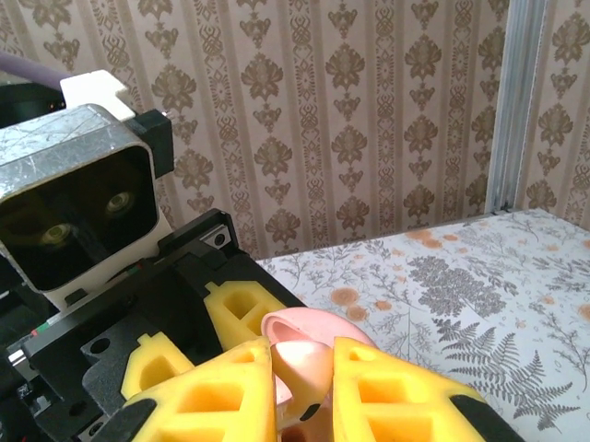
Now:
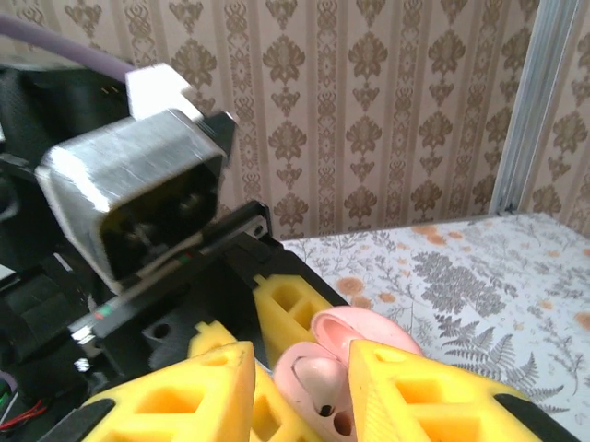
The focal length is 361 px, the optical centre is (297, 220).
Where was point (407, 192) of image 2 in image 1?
[399, 199]
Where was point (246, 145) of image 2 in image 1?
[232, 163]
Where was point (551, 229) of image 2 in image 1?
[548, 224]
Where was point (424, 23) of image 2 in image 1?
[398, 30]
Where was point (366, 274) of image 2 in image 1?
[361, 284]
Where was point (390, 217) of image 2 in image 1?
[384, 225]
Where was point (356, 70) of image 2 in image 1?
[335, 81]
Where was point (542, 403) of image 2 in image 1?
[550, 403]
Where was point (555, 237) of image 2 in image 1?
[553, 231]
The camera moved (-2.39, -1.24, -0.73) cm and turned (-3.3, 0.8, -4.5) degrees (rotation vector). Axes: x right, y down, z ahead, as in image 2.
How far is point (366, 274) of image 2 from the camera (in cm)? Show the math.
Match in image 1: (361, 284)
Lens distortion: small
With the camera's turn undone = (361, 284) rotated by (3.3, -0.8, 4.5) degrees = (351, 267)
Disparity in x = 351 - 366 = -15 px
Pixels from centre = 351 - 297 = 54 px
Depth = (focal length · move right - pixels from centre · move ahead) / disparity = (361 · (-2.39) - 54 · (-0.73)) / (-15) = (-862.79 - (-39.42)) / (-15) = -823.37 / (-15) = 54.9 cm
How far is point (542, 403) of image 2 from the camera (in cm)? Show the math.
Match in image 1: (550, 403)
Lens distortion: small
With the camera's turn undone = (550, 403) rotated by (3.3, -0.8, 4.5) degrees = (522, 394)
Disparity in x = 522 - 542 = -20 px
Pixels from centre = 522 - 297 = 225 px
Depth = (focal length · move right - pixels from centre · move ahead) / disparity = (361 · (-2.39) - 225 · (-0.73)) / (-20) = (-862.79 - (-164.25)) / (-20) = -698.54 / (-20) = 34.9 cm
